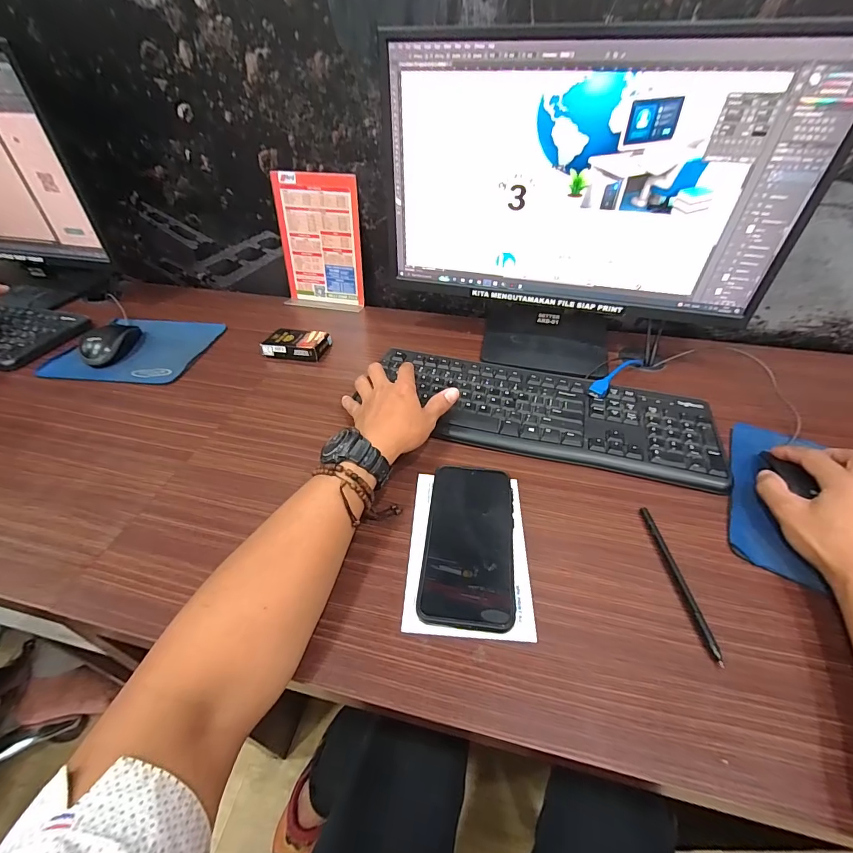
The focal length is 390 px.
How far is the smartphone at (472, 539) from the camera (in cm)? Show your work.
Opposite edges: (481, 469), (465, 629)
True span across the line of sight: about 15.1 cm
Span in the image = sqrt((481 - 465)^2 + (629 - 469)^2) = 161 px
Distance from the camera = focal length * true span / span in the image = 390 * 15.1 / 161 = 36.6 cm
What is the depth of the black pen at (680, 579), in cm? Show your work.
Opposite edges: (640, 507), (721, 667)
True span across the line of sight: about 15.7 cm
Span in the image = sqrt((721 - 640)^2 + (667 - 507)^2) = 179 px
Distance from the camera = focal length * true span / span in the image = 390 * 15.7 / 179 = 34.2 cm
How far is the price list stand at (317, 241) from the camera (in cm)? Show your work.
Opposite edges: (313, 172), (322, 308)
True span across the line of sight: about 24.0 cm
Span in the image = sqrt((322 - 313)^2 + (308 - 172)^2) = 136 px
Distance from the camera = focal length * true span / span in the image = 390 * 24.0 / 136 = 68.8 cm
